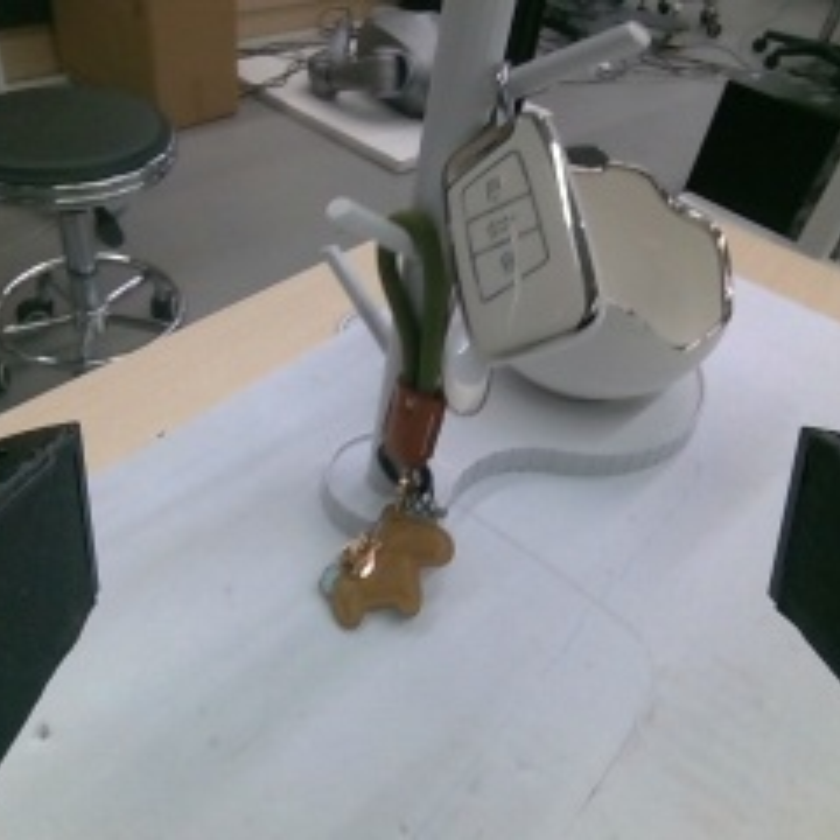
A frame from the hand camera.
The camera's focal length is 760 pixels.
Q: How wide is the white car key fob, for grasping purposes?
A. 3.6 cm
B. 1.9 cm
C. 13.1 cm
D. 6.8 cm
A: A. 3.6 cm
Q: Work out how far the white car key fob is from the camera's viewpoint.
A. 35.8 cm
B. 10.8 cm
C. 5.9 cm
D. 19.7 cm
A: D. 19.7 cm
